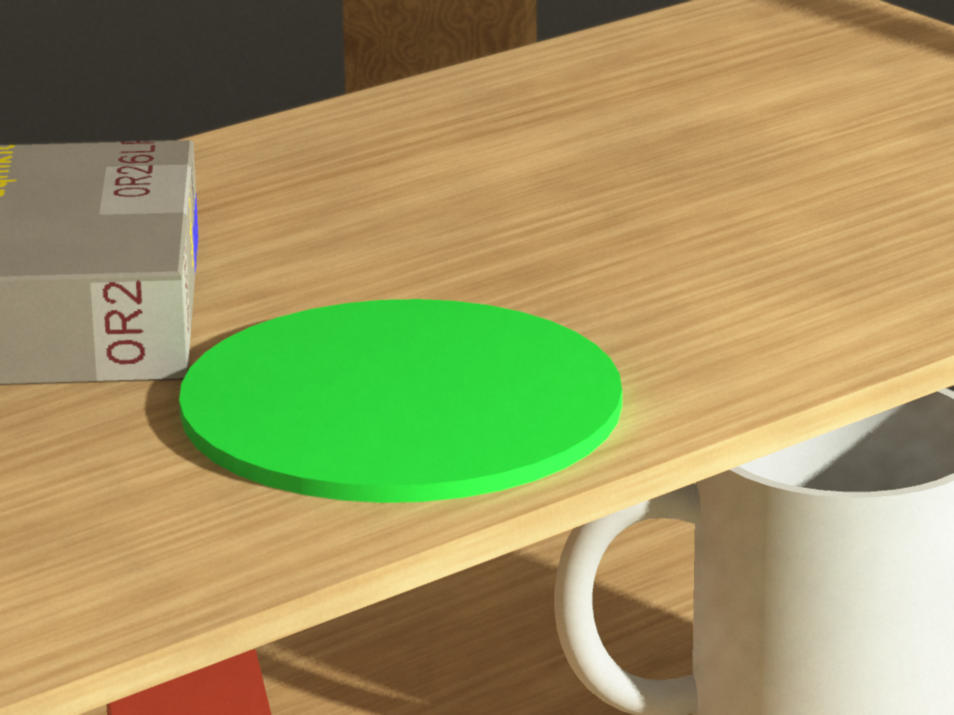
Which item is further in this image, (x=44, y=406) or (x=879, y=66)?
(x=879, y=66)

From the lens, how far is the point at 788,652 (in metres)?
0.85

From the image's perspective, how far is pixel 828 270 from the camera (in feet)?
2.64

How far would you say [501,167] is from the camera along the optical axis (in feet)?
2.85

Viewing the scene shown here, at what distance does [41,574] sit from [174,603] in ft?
0.10

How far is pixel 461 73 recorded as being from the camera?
0.93 metres

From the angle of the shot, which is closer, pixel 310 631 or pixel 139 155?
pixel 139 155

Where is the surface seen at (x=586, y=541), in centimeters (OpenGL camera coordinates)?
(2.8, -4.7, -86.1)

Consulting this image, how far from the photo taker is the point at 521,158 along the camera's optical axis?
34.39 inches

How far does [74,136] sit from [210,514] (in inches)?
113.41

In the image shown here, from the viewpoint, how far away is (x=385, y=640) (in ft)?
3.17

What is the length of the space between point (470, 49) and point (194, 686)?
2667 millimetres

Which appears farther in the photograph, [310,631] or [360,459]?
[310,631]

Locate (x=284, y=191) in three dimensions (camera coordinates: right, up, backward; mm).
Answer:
(-49, 42, -855)

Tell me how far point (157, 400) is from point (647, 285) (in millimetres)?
126

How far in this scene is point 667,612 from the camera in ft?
3.21

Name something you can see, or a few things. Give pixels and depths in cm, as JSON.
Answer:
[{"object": "coaster", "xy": [401, 400], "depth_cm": 73.1}]

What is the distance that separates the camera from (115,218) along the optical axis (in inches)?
30.29
